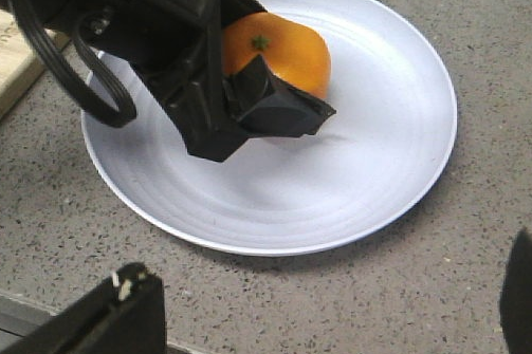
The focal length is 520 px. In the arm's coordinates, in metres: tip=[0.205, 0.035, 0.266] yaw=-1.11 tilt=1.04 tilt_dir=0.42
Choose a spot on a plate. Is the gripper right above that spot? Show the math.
Plate: at (375, 155)
Going straight down, the gripper lands: below the image
Offset right in the image ≈ 0.039 m
Offset up in the image ≈ 0.156 m
Image right, in the arm's axes = (cos(yaw), sin(yaw)) = (cos(-1.11), sin(-1.11)) = (0.445, -0.896)
Image up, in the arm's axes = (-sin(yaw), cos(yaw)) = (0.896, 0.445)
Move = offset right · image right + offset up · image up = 0.039 · (0.445, -0.896) + 0.156 · (0.896, 0.445) = (0.157, 0.034) m
Target = tip + move = (0.205, 0.035) + (0.157, 0.034) = (0.362, 0.069) m
Length of the move = √(0.157² + 0.034²) = 0.161 m
Lined up (within 0.02 m)? 0.161 ≥ 0.02, so no
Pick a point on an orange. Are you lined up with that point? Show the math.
Orange: at (292, 55)
Going straight down, the gripper lands: below the image
Offset right in the image ≈ -0.015 m
Offset up in the image ≈ 0.179 m
Image right, in the arm's axes = (cos(yaw), sin(yaw)) = (cos(-1.11), sin(-1.11)) = (0.445, -0.896)
Image up, in the arm's axes = (-sin(yaw), cos(yaw)) = (0.896, 0.445)
Move = offset right · image right + offset up · image up = -0.015 · (0.445, -0.896) + 0.179 · (0.896, 0.445) = (0.154, 0.093) m
Target = tip + move = (0.205, 0.035) + (0.154, 0.093) = (0.359, 0.128) m
Length of the move = √(0.154² + 0.093²) = 0.180 m
Lined up (within 0.02 m)? 0.180 ≥ 0.02, so no
